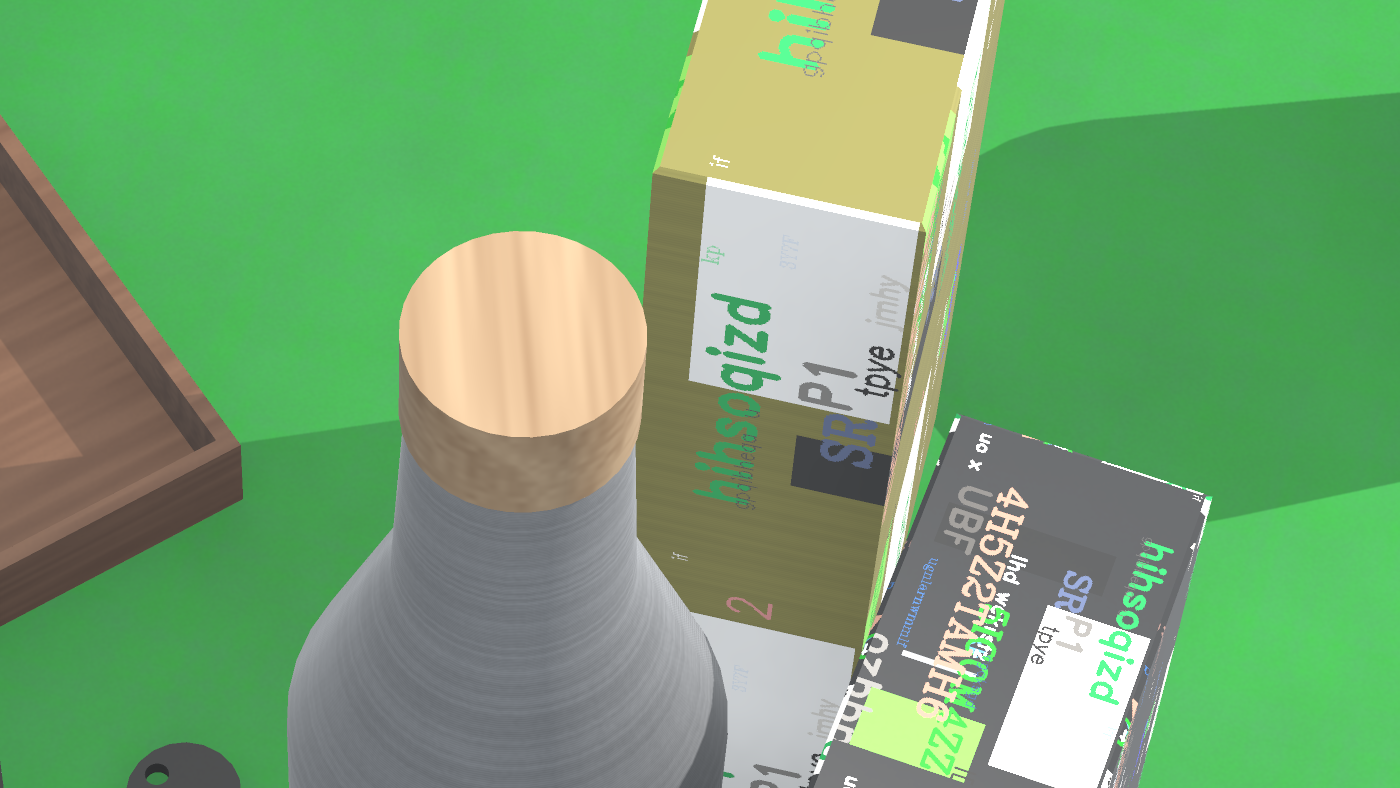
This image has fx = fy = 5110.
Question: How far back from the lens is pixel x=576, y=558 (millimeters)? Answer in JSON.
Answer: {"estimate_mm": 636}

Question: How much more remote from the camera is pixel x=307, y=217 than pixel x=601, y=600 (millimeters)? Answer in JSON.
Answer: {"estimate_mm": 258}

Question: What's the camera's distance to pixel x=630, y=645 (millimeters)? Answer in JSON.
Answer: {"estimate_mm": 661}

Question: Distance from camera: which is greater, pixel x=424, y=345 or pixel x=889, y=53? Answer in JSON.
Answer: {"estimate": "pixel x=889, y=53"}

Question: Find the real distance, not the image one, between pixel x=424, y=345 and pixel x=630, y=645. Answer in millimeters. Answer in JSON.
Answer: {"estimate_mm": 65}

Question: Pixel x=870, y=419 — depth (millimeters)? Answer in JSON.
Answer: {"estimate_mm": 736}

